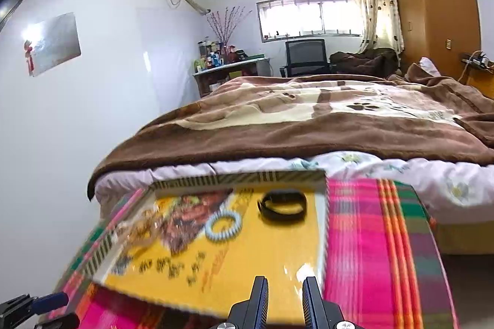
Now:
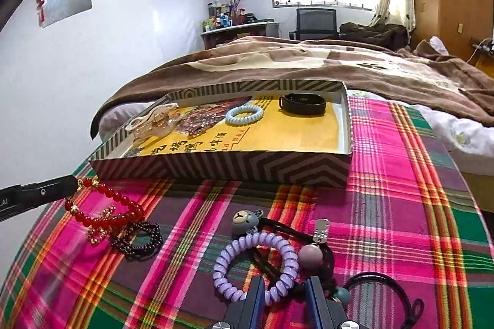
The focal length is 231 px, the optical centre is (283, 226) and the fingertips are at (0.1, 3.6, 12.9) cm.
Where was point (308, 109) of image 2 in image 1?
[288, 217]
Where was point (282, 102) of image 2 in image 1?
[260, 207]
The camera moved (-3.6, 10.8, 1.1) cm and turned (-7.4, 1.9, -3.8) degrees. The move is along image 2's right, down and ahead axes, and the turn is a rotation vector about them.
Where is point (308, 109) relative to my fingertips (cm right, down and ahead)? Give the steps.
Same point in image 1: (288, 217)
Lens distortion: too large to triangulate
Depth by eye ≈ 27.9 cm
Right of the camera ≈ 3.4 cm
Down from the camera ≈ -15.6 cm
Offset = (right, down, depth) - fingertips = (3.4, -15.6, 27.9) - (0.1, 3.6, 12.9) = (3.3, -19.2, 15.0) cm
Between the fingers? no
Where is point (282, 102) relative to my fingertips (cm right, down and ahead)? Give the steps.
Same point in image 1: (260, 207)
Lens distortion: too large to triangulate
Depth by eye ≈ 29.3 cm
Right of the camera ≈ -0.2 cm
Down from the camera ≈ -17.4 cm
Offset = (right, down, depth) - fingertips = (-0.2, -17.4, 29.3) - (0.1, 3.6, 12.9) = (-0.3, -21.0, 16.4) cm
Between the fingers? no
